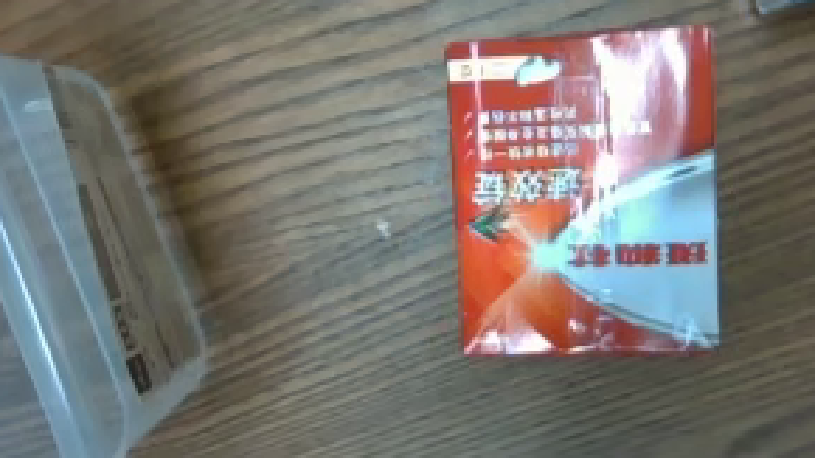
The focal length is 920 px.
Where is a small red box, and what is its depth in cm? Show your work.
Position in the image: (577, 108)
Opposite edges: (578, 38), (593, 353)
Apparent size = √((593 − 578)² + (353 − 38)²) = 315 px
Actual size ≈ 8.5 cm
Distance = focal length × actual size ÷ apparent size = 920 × 8.5 ÷ 315 = 24.8 cm
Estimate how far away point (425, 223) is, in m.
0.282
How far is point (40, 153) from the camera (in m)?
0.223
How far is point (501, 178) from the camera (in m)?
0.246
